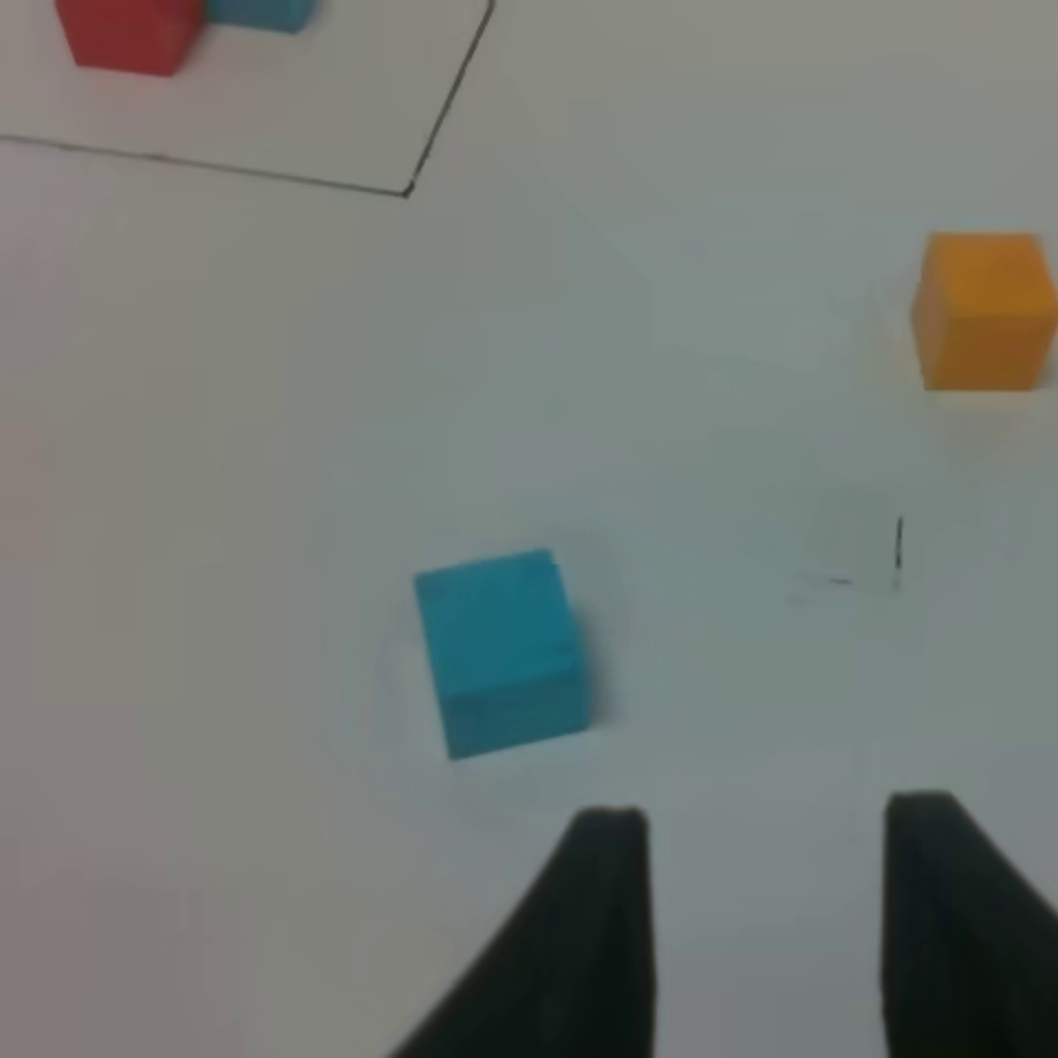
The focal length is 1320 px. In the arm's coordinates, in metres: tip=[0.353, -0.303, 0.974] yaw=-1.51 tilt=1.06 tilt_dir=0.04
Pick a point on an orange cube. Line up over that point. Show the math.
Orange cube: at (986, 309)
Going straight down, the gripper lands: below the image
Error right in the image ≈ 0.100 m
Error up in the image ≈ 0.287 m
Image right, in the arm's axes = (cos(yaw), sin(yaw)) = (cos(-1.51), sin(-1.51)) = (0.061, -0.998)
Image up, in the arm's axes = (-sin(yaw), cos(yaw)) = (0.998, 0.061)
Move = error right × image right + error up × image up = 0.100 × (0.061, -0.998) + 0.287 × (0.998, 0.061) = (0.293, -0.082) m
New position = tip + move = (0.353, -0.303) + (0.293, -0.082) = (0.646, -0.385) m
Distance to move = √(0.293² + (-0.082)²) = 0.304 m
Lined up to begin with (within 0.02 m)? 0.304 ≥ 0.02, so no
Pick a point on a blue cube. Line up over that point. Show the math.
Blue cube: at (503, 649)
Going straight down, the gripper lands: below the image
Error right in the image ≈ -0.051 m
Error up in the image ≈ 0.148 m
Image right, in the arm's axes = (cos(yaw), sin(yaw)) = (cos(-1.51), sin(-1.51)) = (0.061, -0.998)
Image up, in the arm's axes = (-sin(yaw), cos(yaw)) = (0.998, 0.061)
Move = error right × image right + error up × image up = -0.051 × (0.061, -0.998) + 0.148 × (0.998, 0.061) = (0.145, 0.060) m
New position = tip + move = (0.353, -0.303) + (0.145, 0.060) = (0.498, -0.243) m
Distance to move = √(0.145² + 0.060²) = 0.157 m
Lined up to begin with (within 0.02 m)? 0.157 ≥ 0.02, so no
